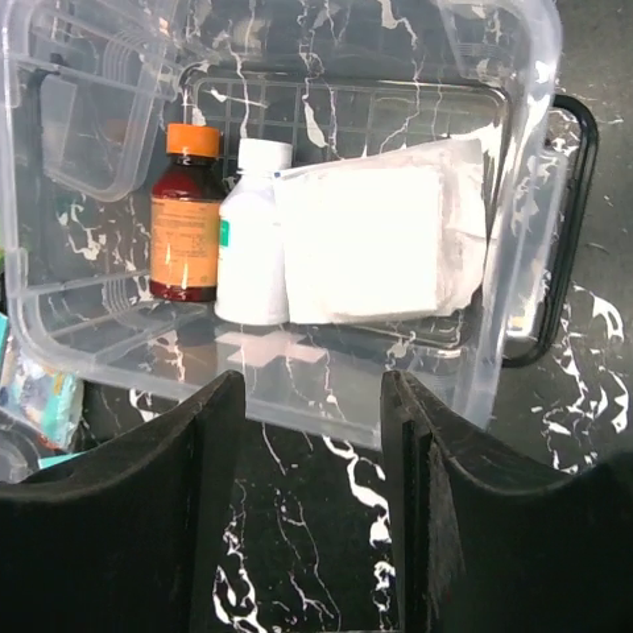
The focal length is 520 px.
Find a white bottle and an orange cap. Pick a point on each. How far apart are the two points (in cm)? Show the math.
White bottle: pixel (252, 280), depth: about 28.3 cm
Orange cap: pixel (187, 139), depth: about 28.2 cm
Offset across the image: about 8.5 cm
Depth offset = 28.3 - 28.2 = 0.1 cm
Distance = sqrt(offset across the image^2 + depth offset^2) = sqrt(8.5^2 + 0.1^2) = 8.5 cm
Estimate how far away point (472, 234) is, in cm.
27.8
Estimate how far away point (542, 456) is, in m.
0.30
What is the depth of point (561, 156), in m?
0.27
